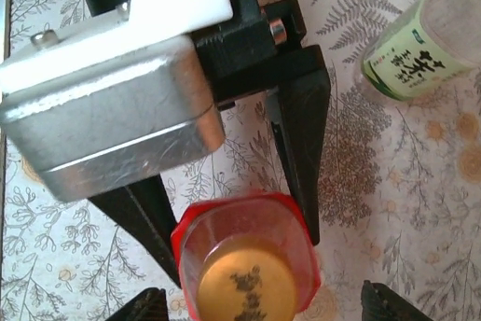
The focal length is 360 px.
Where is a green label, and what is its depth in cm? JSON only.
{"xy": [405, 65], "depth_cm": 27.6}
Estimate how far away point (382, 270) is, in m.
0.347
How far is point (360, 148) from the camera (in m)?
0.351
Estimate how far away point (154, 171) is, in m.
0.078
